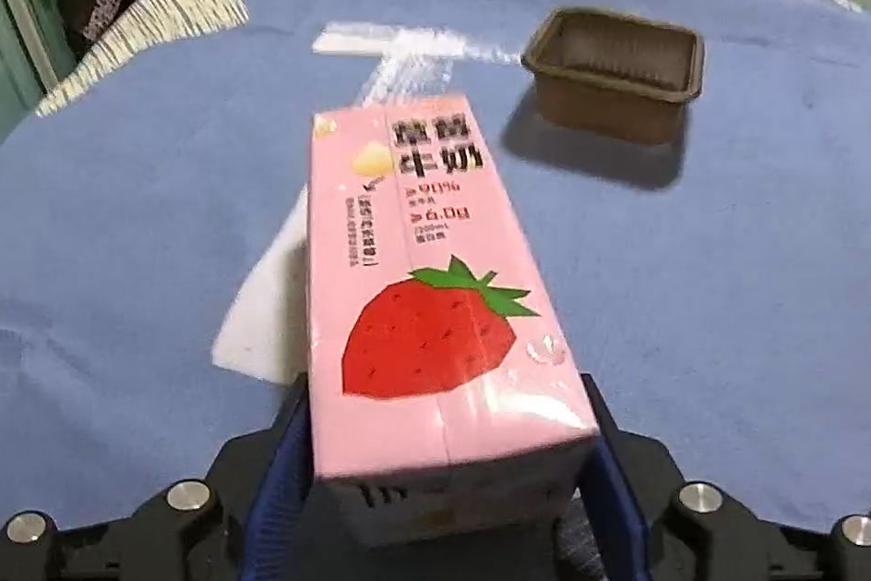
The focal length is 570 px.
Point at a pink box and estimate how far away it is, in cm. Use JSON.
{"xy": [449, 408], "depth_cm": 9.3}
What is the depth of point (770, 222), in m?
0.182
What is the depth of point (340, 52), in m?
0.286
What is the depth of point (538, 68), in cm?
21.2
